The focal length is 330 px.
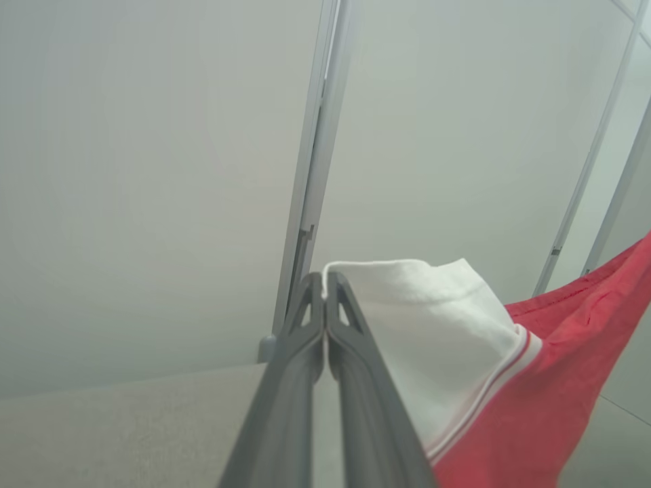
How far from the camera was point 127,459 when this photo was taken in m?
0.275

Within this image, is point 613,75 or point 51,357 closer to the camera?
point 51,357

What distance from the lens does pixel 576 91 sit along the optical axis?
0.971 m

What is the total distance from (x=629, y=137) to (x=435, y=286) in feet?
4.519

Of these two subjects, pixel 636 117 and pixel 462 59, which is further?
pixel 636 117

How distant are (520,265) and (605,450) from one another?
0.837 meters

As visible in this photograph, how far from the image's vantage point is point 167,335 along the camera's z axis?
2.057 feet

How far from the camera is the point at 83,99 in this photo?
449 mm

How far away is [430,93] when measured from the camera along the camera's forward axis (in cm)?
72.9

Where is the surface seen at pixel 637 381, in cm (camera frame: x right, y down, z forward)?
(94.3, 41.8, 98.4)

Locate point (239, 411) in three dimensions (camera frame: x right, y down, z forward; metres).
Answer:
(-0.090, 0.175, 0.354)

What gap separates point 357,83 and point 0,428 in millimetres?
691

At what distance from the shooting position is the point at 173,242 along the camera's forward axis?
1.895 feet

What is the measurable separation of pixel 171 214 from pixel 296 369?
0.557m

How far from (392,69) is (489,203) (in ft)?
1.631

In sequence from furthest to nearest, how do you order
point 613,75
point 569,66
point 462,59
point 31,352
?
1. point 613,75
2. point 569,66
3. point 462,59
4. point 31,352

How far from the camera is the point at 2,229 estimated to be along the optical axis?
45.1cm

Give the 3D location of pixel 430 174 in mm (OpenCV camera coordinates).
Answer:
(253, -169, 810)

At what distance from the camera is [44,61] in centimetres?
41.4

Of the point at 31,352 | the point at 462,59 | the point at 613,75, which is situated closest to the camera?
the point at 31,352

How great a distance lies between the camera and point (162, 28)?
1.528 feet

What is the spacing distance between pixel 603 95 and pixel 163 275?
137.9 centimetres
